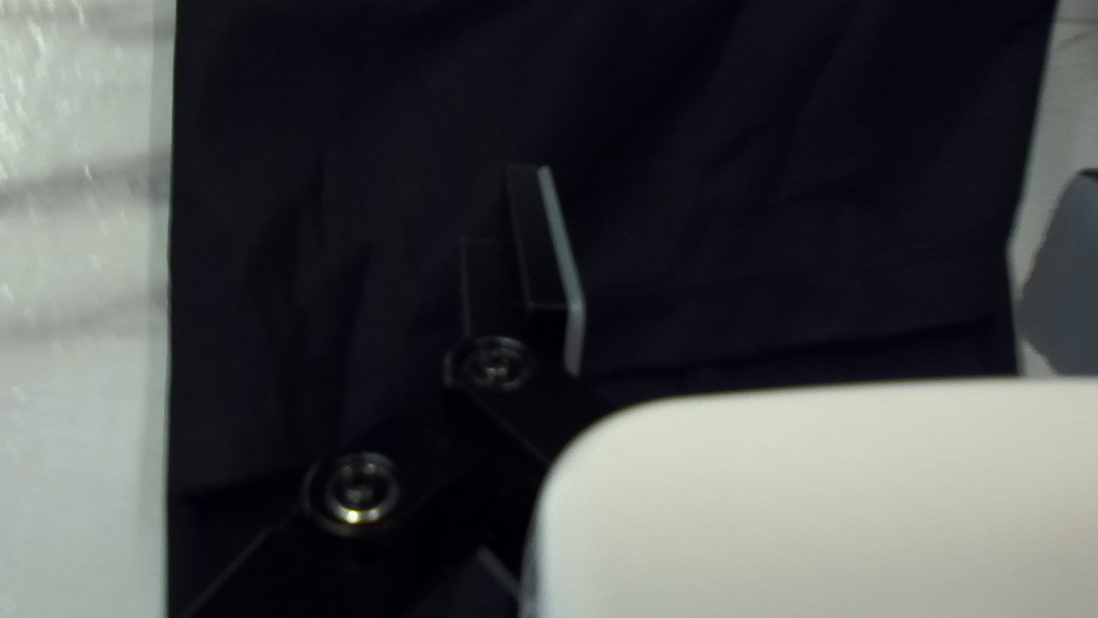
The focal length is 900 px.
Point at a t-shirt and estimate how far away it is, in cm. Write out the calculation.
Pixel: (650, 36)
Edge pixels: (172, 195), (1023, 172)
Size in the image = sqrt((1023 - 172)**2 + (195 - 172)**2) = 851 px
Physical size ~ 25.1 cm
Depth = focal length * physical size / size in the image = 900 * 25.1 / 851 = 26.5 cm
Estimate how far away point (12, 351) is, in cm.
24.5
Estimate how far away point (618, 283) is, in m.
0.259
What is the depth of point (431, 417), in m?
0.107
